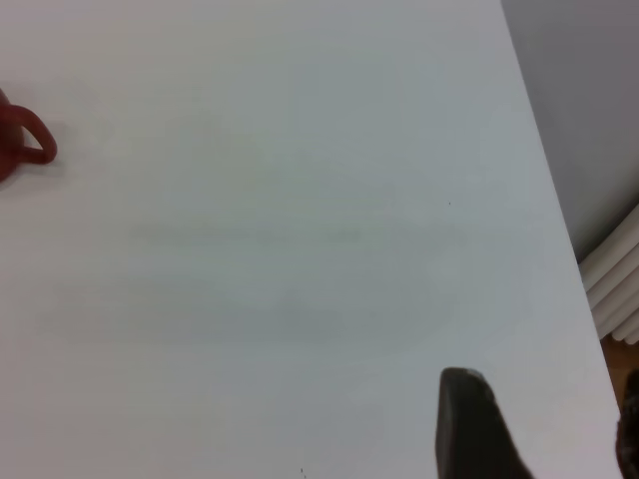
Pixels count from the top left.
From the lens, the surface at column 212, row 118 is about 60 cm away.
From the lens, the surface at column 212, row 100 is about 61 cm away.
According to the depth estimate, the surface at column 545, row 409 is 47 cm from the camera.
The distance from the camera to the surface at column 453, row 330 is 50 cm.
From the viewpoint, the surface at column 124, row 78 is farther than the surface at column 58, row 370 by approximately 16 cm.
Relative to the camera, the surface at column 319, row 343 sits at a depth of 48 cm.
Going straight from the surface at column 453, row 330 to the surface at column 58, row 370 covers 31 cm.
